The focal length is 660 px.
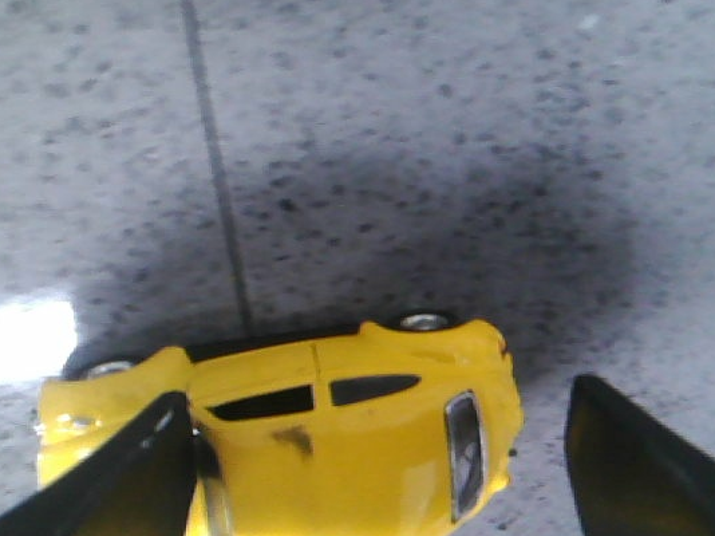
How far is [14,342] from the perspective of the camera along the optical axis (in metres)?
0.144

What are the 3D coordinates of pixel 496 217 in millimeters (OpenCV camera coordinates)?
(33, -12, 155)

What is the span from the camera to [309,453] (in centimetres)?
11.1

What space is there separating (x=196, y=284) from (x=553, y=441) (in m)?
0.097

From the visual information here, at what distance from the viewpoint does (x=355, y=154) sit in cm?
14.7

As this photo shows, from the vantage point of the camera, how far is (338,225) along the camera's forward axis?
14.9 centimetres

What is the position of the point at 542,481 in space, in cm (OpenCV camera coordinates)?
(4.8, 5.5, 17.1)

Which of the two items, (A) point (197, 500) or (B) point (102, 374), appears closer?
(A) point (197, 500)

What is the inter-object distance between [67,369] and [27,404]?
0.037ft

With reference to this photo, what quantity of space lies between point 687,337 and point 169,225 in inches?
5.13

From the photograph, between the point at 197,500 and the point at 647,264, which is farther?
the point at 647,264

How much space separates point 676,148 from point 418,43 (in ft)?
0.224

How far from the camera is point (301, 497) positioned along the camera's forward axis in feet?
0.358

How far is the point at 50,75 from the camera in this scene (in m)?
0.135

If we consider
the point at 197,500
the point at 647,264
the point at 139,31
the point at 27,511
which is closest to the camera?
the point at 27,511

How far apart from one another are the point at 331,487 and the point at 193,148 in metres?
0.076

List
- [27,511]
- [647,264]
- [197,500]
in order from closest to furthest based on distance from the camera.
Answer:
[27,511] → [197,500] → [647,264]

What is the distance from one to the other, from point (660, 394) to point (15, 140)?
16.3 centimetres

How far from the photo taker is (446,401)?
0.118 m

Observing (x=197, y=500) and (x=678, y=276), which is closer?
(x=197, y=500)

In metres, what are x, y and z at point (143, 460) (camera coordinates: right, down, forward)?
(-0.029, 0.026, 0.093)

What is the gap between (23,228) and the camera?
140mm

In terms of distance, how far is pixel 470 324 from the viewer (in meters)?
0.133
